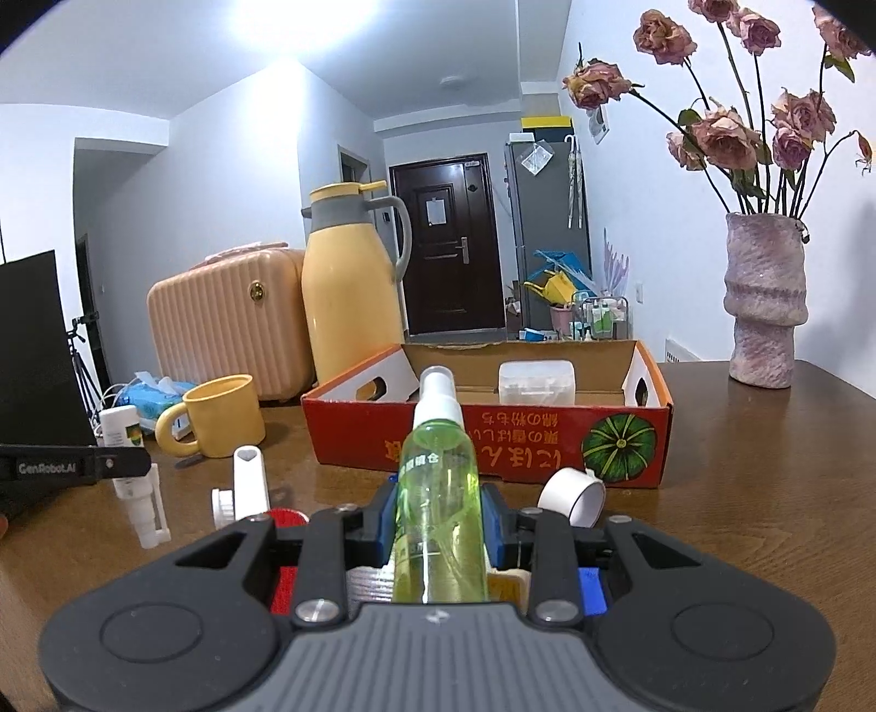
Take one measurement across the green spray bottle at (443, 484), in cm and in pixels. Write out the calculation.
True size: about 2.9 cm
Opposite edges: (395, 487), (480, 483)
Apparent size = sqrt((480 - 395)^2 + (487 - 483)^2) = 85 px
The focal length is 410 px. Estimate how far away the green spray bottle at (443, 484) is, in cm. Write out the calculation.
Depth = focal length * true size / apparent size = 410 * 2.9 / 85 = 14.0 cm
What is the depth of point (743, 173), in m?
0.348
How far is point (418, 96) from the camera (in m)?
3.493
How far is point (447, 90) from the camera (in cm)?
335.3
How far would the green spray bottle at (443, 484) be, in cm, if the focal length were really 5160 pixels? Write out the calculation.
Depth = focal length * true size / apparent size = 5160 * 2.9 / 85 = 176.0 cm
